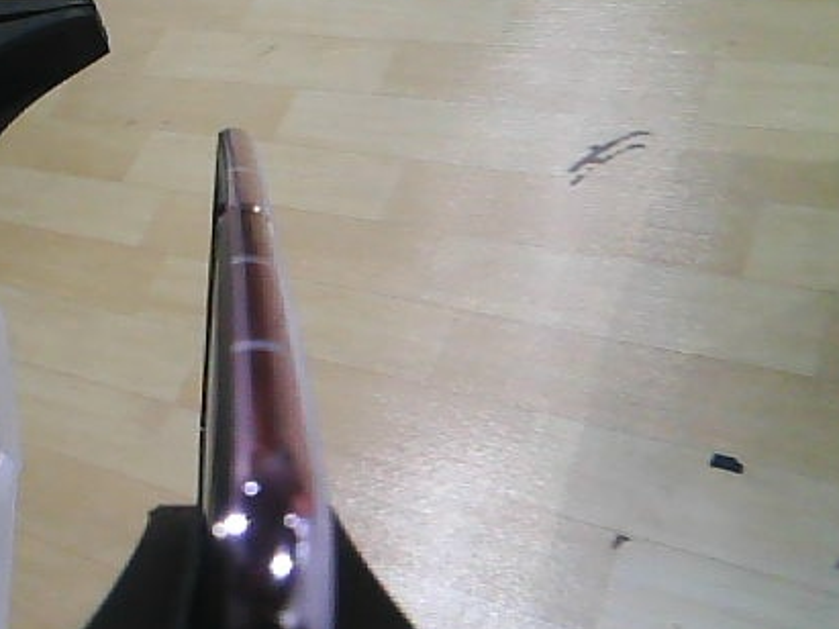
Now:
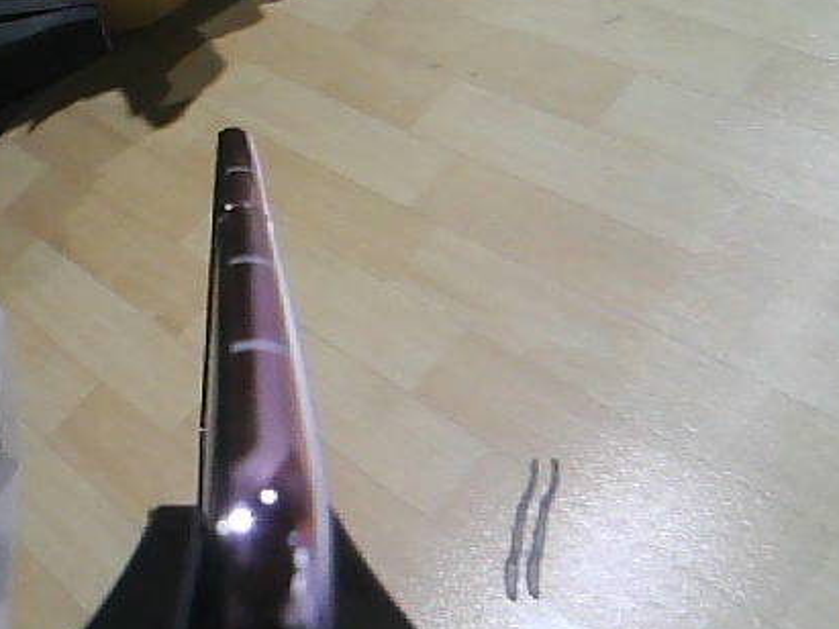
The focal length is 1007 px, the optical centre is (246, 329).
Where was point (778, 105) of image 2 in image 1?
[413, 87]
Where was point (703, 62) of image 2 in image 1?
[348, 67]
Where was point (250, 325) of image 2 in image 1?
moved
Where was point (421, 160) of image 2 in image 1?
[139, 205]
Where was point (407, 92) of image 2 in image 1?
[113, 151]
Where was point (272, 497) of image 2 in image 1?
moved
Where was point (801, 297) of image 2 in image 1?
[466, 233]
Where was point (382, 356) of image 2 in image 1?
[143, 381]
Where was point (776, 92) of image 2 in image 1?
[410, 78]
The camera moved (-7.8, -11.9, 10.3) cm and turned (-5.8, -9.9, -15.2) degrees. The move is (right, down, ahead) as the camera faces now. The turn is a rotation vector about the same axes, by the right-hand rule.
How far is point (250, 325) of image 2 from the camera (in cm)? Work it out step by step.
Match in image 1: it moved, so can't triangulate
Depth by eye ≈ 11.5 cm
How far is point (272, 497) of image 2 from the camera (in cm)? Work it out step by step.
Match in image 1: it moved, so can't triangulate
Depth by eye ≈ 10.2 cm
